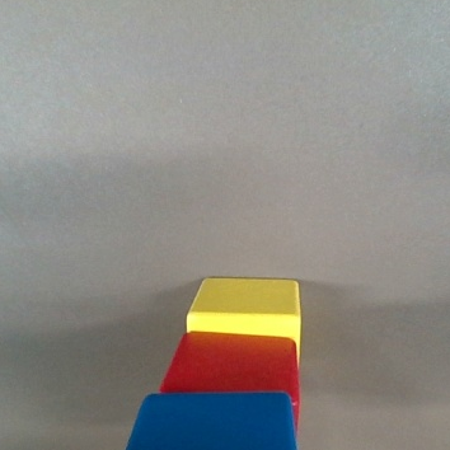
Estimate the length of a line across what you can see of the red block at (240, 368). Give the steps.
Physical size ~ 4.9 cm
Edge pixels: (176, 353), (297, 382)
Apparent size = sqrt((297 - 176)**2 + (382 - 353)**2) = 124 px
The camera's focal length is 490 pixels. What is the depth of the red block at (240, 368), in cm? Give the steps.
Distance from the camera = focal length * physical size / apparent size = 490 * 4.9 / 124 = 19.4 cm
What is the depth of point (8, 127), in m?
0.234
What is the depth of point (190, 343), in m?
0.201
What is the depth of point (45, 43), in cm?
22.0
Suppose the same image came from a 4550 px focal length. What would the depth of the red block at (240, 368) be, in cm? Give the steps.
Distance from the camera = focal length * physical size / apparent size = 4550 * 4.9 / 124 = 179.8 cm
